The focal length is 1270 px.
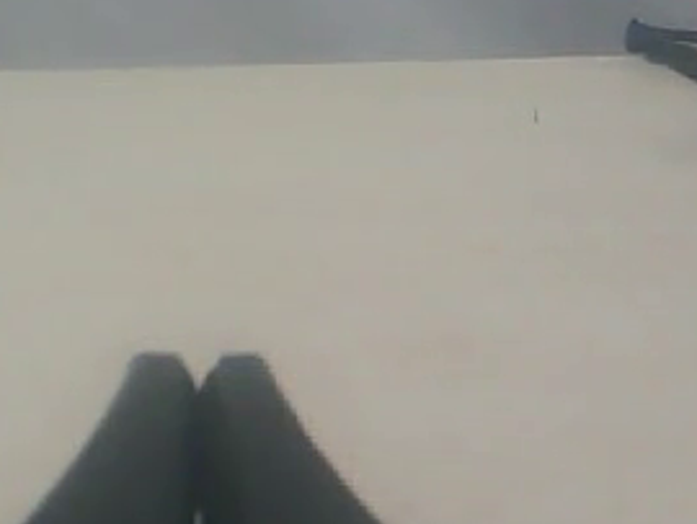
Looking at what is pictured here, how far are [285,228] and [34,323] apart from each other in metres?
0.124

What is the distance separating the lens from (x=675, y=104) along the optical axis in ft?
2.265

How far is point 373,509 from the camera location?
411mm

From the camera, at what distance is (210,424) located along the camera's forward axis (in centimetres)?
10.2

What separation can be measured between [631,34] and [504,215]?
0.756ft

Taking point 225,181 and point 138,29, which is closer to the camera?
point 225,181

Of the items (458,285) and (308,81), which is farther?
(308,81)

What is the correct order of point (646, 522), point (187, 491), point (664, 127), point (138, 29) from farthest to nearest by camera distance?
point (138, 29), point (664, 127), point (646, 522), point (187, 491)

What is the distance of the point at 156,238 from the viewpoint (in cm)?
55.3

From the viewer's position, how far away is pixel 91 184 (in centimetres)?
59.3

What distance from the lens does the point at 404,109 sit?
0.676m

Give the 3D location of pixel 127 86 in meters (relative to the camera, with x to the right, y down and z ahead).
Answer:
(-0.122, -0.097, 0.692)

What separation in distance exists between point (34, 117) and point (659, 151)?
0.317 meters

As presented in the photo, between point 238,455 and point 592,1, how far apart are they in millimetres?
926

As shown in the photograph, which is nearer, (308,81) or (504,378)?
(504,378)

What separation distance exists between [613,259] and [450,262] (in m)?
0.068

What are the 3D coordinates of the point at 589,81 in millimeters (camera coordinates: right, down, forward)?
(132, -100, 711)

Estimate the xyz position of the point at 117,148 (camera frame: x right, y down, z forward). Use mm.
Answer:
(-116, -56, 628)

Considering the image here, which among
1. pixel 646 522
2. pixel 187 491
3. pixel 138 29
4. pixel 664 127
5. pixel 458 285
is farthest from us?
pixel 138 29

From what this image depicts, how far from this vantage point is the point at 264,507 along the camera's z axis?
89 mm

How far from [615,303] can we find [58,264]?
0.228 meters

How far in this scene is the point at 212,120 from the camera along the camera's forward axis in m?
0.657

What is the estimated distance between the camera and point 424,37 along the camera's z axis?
0.955 meters
